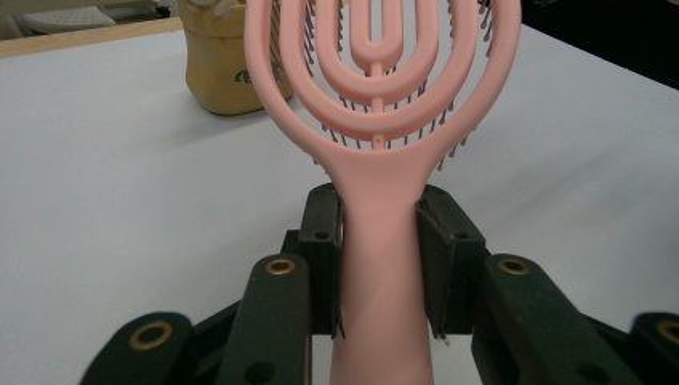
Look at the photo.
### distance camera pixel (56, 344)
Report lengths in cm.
14.5

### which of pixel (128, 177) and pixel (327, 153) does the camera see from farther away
pixel (128, 177)

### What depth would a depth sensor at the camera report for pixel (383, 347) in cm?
7.6

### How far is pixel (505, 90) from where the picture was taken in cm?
32.3

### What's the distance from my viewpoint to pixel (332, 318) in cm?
7.3

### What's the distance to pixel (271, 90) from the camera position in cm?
8.6

